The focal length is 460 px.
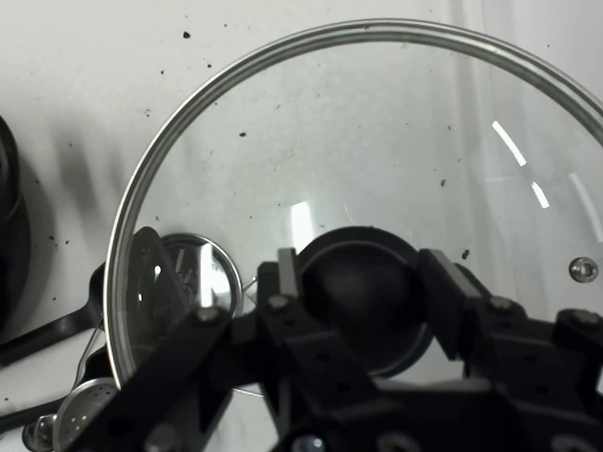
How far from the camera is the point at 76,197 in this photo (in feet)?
1.28

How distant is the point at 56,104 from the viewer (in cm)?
38.9

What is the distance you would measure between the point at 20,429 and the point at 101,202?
0.21 metres

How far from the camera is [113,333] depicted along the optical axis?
207mm

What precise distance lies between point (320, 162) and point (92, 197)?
198 millimetres

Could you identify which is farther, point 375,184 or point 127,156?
point 127,156

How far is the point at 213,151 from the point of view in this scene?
1.199 ft

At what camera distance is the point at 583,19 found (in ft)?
1.05

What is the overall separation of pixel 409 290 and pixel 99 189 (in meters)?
0.31

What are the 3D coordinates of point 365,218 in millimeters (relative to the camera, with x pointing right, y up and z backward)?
(48, 6, -351)

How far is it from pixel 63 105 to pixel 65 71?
0.03 metres

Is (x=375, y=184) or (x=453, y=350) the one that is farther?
(x=375, y=184)

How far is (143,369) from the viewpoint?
0.10m

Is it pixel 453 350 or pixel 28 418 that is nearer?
pixel 453 350

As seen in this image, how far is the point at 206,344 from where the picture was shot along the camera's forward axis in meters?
0.10

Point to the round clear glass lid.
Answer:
[372,138]

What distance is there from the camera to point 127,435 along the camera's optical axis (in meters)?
0.08

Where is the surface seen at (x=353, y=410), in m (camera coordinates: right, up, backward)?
(0.009, -0.032, -0.081)
